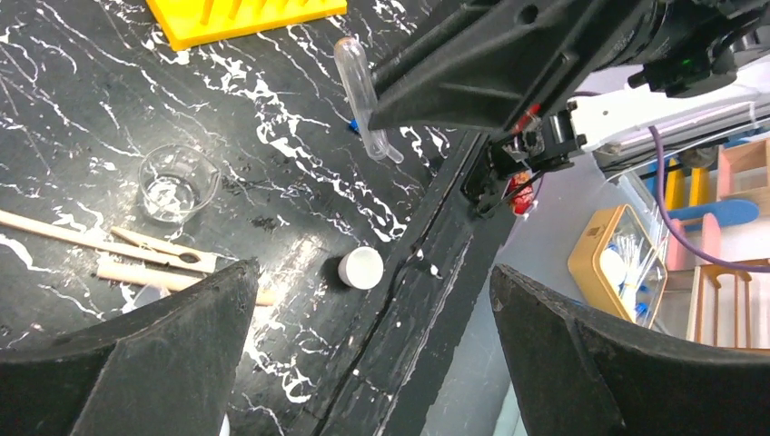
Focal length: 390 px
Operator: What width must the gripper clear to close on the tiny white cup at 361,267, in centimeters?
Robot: 4.8 cm or so.
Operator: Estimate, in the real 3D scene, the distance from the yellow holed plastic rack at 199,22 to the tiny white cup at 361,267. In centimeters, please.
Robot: It's about 30.6 cm.
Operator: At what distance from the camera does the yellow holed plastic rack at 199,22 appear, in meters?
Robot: Looks like 0.402 m.
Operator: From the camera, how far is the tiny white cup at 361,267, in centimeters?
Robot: Looks like 42.2 cm.
